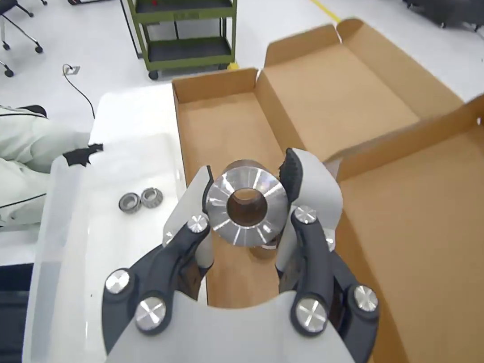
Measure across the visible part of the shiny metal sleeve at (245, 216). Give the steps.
True size ≈ 4.1 cm
Endpoints: (243, 247), (249, 164)
Size in pixels = sqrt((249 - 243)^2 + (247 - 164)^2) = 83 px
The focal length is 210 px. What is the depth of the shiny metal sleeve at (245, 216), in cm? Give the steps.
Depth = focal length * true size / size in pixels = 210 * 4.1 / 83 = 10.4 cm
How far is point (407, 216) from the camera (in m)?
0.257
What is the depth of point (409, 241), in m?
0.247
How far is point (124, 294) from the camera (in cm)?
6.8
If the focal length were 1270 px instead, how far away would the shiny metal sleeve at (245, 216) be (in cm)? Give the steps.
Depth = focal length * true size / size in pixels = 1270 * 4.1 / 83 = 62.7 cm
